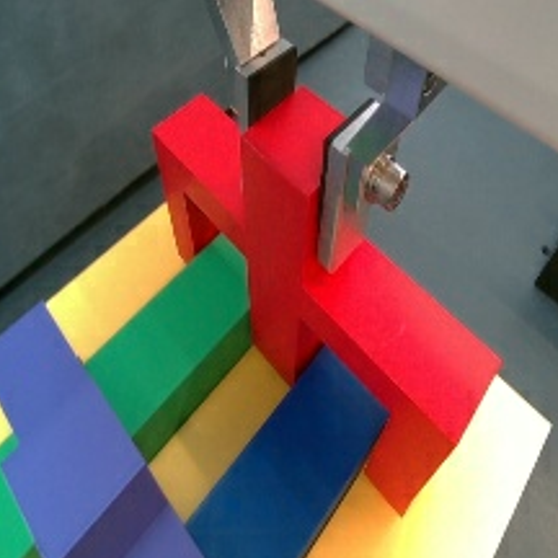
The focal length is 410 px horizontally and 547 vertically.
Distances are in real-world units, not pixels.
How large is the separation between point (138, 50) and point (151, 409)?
0.252 m

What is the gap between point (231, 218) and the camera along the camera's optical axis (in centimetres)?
16.5

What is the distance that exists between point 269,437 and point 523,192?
301 mm

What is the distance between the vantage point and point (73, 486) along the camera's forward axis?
0.365ft

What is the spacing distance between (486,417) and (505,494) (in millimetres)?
28

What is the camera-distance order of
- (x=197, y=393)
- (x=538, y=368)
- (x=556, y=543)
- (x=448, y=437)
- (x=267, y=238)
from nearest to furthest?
1. (x=448, y=437)
2. (x=267, y=238)
3. (x=197, y=393)
4. (x=556, y=543)
5. (x=538, y=368)

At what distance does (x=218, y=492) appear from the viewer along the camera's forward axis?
160mm

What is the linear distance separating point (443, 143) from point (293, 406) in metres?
0.287

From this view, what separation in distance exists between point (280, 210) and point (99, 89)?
25.2 cm

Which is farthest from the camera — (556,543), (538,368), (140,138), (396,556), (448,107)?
(448,107)

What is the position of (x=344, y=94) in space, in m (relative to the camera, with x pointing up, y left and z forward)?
(0.140, -0.066, 0.411)

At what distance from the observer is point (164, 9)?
0.345 meters

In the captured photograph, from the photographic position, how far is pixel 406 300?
0.143m

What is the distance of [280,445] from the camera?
16.7 cm

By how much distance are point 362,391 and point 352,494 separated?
0.038m

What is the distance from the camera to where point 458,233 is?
1.077 ft

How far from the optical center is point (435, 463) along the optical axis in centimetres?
13.6

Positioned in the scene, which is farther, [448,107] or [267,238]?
[448,107]

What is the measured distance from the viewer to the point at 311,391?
17.7 centimetres

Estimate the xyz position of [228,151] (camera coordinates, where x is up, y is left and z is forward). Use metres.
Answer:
(0.042, 0.022, 0.177)

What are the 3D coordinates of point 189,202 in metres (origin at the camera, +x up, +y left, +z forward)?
(0.028, 0.044, 0.202)

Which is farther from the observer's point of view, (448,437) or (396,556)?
(396,556)

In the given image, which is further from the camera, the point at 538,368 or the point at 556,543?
the point at 538,368
